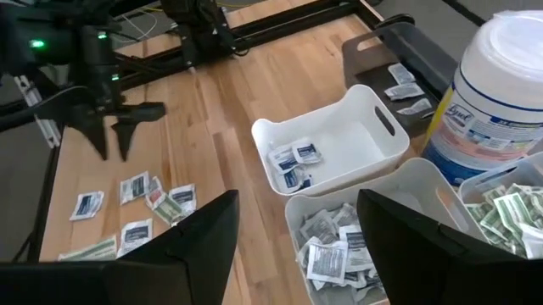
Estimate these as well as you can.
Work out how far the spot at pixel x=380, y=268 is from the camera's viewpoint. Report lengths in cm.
8.8 cm, roughly.
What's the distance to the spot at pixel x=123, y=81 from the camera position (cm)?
Approximately 62.9 cm.
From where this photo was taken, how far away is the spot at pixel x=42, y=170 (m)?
About 0.537 m.
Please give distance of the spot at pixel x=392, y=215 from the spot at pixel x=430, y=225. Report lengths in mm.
I get 10 mm.
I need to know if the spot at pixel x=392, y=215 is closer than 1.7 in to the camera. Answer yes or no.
No.
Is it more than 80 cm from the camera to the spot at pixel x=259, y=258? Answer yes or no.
No.
